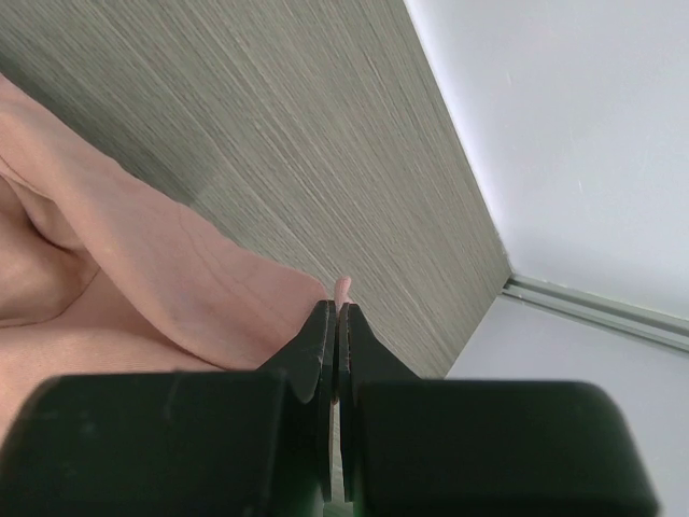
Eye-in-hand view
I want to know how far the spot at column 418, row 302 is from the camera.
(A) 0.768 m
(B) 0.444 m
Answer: B
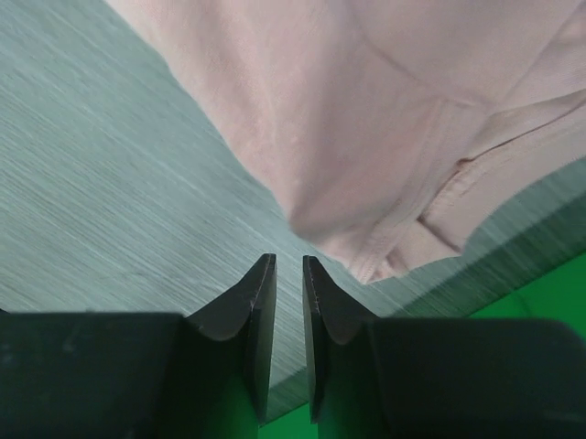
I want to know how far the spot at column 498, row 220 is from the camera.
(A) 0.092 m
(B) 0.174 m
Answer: B
